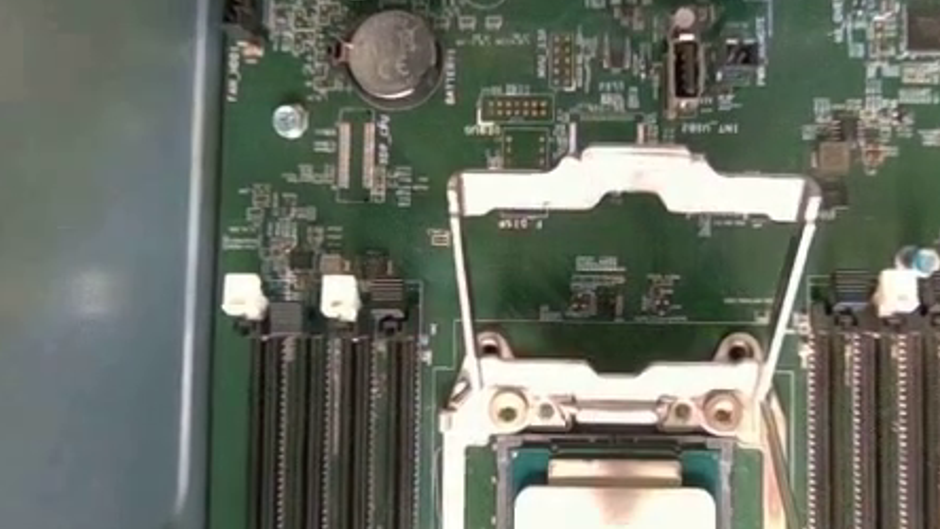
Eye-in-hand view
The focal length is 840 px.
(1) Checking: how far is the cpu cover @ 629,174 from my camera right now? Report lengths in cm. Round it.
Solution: It's 13 cm away.
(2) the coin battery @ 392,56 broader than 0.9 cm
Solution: Yes
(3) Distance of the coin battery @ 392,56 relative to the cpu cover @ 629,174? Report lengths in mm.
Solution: They're about 79 mm apart.
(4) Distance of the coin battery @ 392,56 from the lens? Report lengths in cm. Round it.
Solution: I'd say 19 cm.
